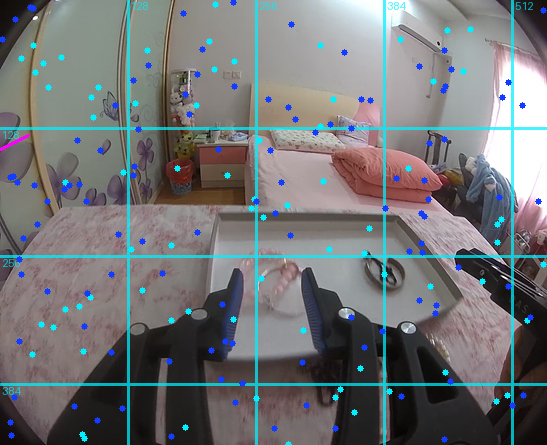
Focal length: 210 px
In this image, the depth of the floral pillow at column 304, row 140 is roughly 173 centimetres.
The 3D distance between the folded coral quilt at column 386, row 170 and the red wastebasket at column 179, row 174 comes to 165 centimetres.
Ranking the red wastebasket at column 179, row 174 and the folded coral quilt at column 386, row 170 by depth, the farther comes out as the red wastebasket.
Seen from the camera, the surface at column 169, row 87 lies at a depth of 156 centimetres.
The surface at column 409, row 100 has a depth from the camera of 197 centimetres.
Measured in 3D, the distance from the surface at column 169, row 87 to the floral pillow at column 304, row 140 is 142 centimetres.
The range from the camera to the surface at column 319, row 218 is 33 centimetres.
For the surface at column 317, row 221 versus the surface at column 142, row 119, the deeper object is the surface at column 142, row 119.
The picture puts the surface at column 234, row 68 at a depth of 165 centimetres.
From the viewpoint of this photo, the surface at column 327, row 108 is 194 centimetres away.
